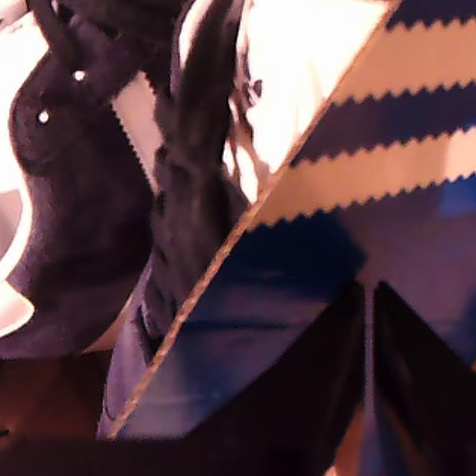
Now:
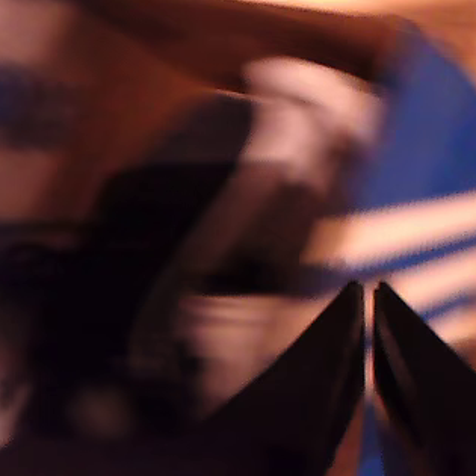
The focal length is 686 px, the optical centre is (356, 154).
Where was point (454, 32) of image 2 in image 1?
out of view
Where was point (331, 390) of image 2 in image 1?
on the gripper
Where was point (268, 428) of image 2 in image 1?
on the gripper
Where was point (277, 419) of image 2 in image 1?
on the gripper
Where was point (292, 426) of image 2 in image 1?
on the gripper
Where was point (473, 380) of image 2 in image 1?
on the gripper
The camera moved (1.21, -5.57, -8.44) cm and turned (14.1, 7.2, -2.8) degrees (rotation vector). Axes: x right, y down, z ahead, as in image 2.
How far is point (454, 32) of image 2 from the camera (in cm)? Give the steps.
Match in image 1: out of view, so can't triangulate
Depth ≈ 34.2 cm
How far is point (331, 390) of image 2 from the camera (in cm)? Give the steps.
Match in image 1: it moves with the camera, so can't triangulate
Depth ≈ 8.9 cm
